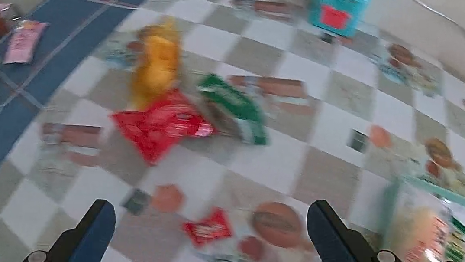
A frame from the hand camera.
The depth at the pink sachet at (x=24, y=40) is 13.6 in.
End to end, the green packet at (x=237, y=115) spans about 3.3 in.
From the red packet at (x=211, y=229) to the pink sachet at (x=24, y=40) it is 16.1 in.
